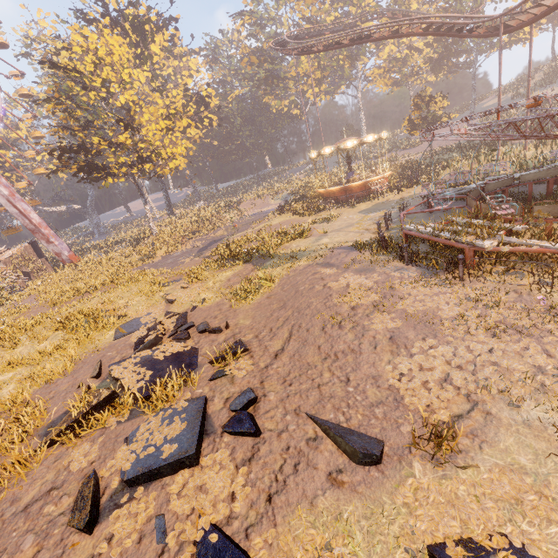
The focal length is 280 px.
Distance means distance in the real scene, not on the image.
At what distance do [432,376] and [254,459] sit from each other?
138 inches

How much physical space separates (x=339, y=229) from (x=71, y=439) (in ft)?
49.5

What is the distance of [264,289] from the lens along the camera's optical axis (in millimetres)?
11516

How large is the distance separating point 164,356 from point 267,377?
3.60 m

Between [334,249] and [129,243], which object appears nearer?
[334,249]

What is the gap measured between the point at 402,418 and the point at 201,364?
16.8ft

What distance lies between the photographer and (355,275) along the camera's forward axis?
9609 millimetres

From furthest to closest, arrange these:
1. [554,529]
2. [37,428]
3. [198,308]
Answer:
[198,308]
[37,428]
[554,529]

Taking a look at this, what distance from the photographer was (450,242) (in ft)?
28.0

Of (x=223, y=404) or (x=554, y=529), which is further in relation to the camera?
(x=223, y=404)

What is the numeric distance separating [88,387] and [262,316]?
5360 millimetres

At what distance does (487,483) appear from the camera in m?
3.50

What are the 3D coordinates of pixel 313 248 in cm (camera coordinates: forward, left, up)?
(1413, -174, 152)

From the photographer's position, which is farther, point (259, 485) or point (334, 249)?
point (334, 249)

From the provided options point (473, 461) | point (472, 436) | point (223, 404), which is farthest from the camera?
point (223, 404)

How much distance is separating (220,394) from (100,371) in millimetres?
4661

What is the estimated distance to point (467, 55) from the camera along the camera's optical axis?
155 feet

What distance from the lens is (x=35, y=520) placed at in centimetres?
463

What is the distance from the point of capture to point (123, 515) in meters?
4.29

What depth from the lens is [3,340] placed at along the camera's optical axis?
12.3 metres

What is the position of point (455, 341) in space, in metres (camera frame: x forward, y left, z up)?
(5.55, -3.52, -1.24)

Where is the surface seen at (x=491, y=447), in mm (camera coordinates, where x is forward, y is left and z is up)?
(3906, -2972, -2362)

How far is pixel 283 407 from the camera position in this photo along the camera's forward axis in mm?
5508
